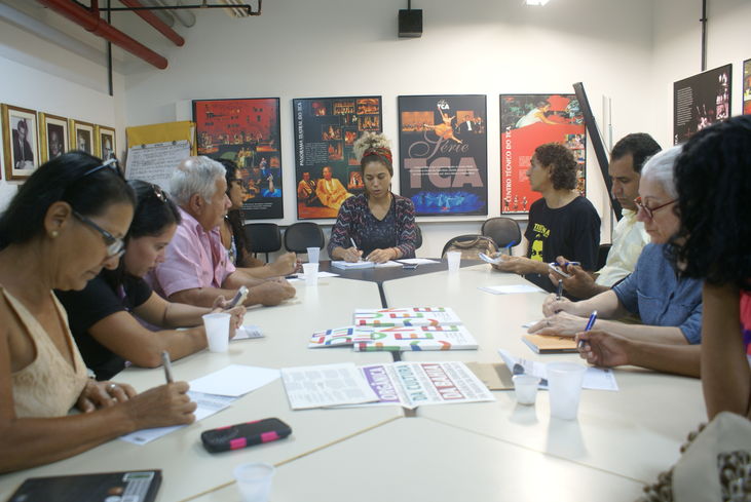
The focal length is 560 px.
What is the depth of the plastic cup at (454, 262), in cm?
263.2
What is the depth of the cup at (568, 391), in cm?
97.4
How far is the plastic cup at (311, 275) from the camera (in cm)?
236.3
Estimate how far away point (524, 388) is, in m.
1.02
